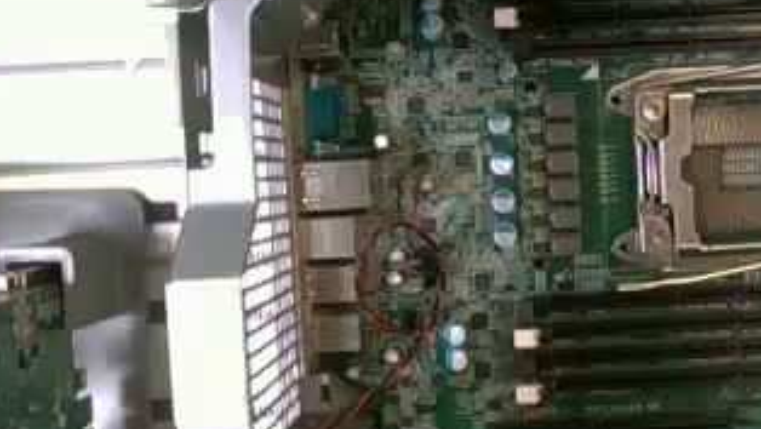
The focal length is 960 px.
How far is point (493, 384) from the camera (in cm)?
35.9
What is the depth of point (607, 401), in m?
0.359
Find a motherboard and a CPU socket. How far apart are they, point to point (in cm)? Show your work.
Motherboard: at (672, 195), depth ≈ 35.0 cm
CPU socket: at (747, 146), depth ≈ 35.6 cm
Difference in the image plane ≈ 3.4 cm
Depth difference = 35.6 - 35.0 = 0.6 cm
Distance = √(difference in the image plane² + depth difference²) = √(3.4² + 0.6²) = 3.5 cm
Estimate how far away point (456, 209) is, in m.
0.357
